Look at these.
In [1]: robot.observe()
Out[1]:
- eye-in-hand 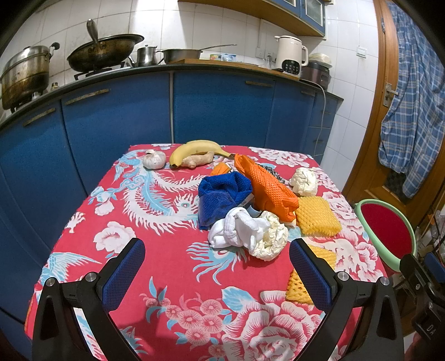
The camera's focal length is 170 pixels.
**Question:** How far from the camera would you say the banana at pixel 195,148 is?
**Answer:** 16.1 in

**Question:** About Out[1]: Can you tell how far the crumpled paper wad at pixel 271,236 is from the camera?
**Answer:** 7.2 in

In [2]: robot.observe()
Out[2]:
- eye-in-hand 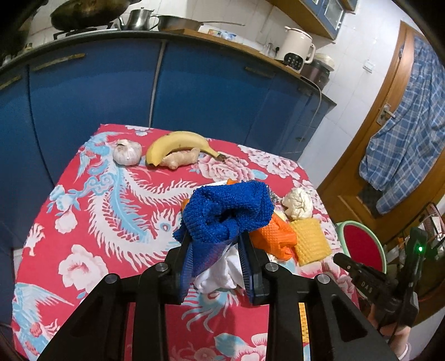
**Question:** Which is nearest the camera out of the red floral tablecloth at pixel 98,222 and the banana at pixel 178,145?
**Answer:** the red floral tablecloth

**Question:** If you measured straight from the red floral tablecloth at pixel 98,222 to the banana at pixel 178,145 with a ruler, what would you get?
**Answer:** 8.3 in

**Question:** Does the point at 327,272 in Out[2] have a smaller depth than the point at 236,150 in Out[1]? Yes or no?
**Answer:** yes

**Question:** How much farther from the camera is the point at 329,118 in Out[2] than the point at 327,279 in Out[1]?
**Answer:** 39.0 in

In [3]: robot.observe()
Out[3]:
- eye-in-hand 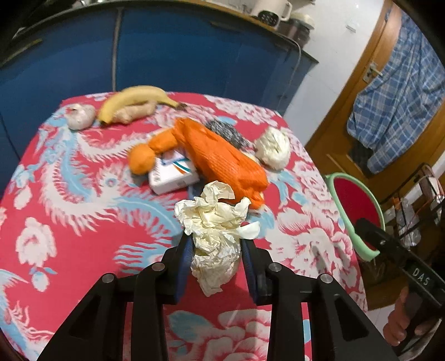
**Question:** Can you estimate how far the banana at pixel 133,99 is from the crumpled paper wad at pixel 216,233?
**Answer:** 11.3 in

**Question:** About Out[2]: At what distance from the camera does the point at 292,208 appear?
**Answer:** 11.2 in

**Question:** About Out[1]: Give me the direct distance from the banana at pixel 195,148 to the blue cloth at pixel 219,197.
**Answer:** 8.7 in

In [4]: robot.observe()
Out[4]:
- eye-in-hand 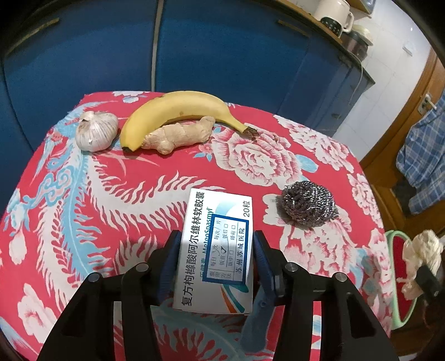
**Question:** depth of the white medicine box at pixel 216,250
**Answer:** 4.2 in

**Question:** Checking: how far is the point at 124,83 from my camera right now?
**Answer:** 11.5 in

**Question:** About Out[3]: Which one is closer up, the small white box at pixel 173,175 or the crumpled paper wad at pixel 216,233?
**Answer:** the crumpled paper wad

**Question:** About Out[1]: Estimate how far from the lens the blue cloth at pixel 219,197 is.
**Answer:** 9.0 in

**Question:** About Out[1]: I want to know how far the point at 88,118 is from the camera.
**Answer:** 15.5 in

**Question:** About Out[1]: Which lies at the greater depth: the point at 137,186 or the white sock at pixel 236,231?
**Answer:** the point at 137,186

